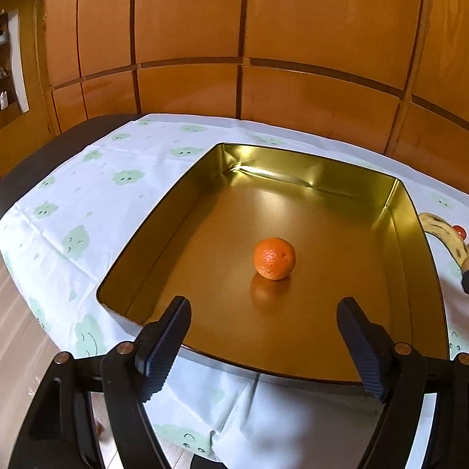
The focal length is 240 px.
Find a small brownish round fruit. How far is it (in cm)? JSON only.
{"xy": [274, 254], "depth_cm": 20.7}
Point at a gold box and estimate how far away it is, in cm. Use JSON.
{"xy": [350, 224], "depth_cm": 29.7}
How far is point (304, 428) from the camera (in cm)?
13.5
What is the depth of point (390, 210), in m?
0.31
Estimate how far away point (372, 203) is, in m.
0.33
